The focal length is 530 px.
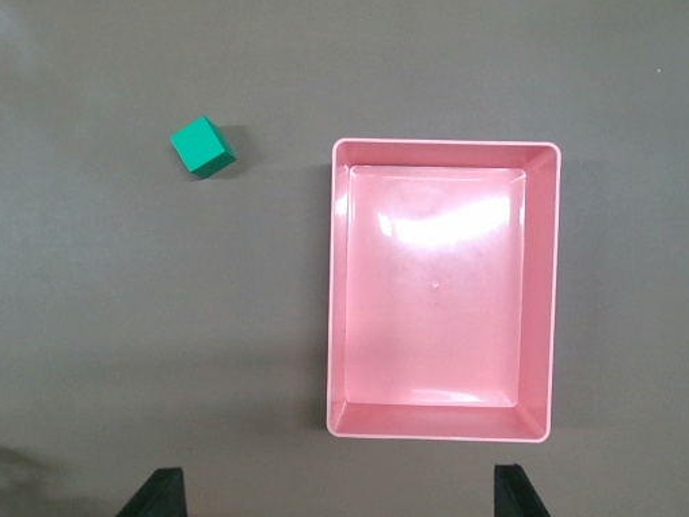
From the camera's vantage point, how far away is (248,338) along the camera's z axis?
672mm

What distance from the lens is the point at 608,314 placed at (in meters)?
0.634

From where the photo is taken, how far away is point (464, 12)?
651 mm

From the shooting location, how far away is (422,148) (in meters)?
0.584

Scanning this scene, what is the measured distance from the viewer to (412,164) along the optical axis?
2.143 ft

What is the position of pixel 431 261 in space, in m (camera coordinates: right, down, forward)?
(0.110, 0.004, 0.653)

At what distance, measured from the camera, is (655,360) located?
628 mm

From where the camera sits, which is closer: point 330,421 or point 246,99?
point 330,421

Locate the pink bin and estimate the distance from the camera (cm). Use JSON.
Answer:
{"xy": [537, 296], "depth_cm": 59.1}

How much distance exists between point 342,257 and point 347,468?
0.271 meters

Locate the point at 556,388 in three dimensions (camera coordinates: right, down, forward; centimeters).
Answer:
(26.7, 16.4, 63.9)

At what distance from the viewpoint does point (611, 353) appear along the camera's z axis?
63.3 centimetres

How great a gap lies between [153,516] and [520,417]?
1.843 ft

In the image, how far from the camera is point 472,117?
2.130 ft

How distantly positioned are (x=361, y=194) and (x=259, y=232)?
13.7cm

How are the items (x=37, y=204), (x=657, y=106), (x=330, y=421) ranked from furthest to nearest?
(x=37, y=204) → (x=657, y=106) → (x=330, y=421)

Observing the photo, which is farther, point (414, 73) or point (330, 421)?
point (414, 73)

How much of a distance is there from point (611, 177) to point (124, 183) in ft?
2.007
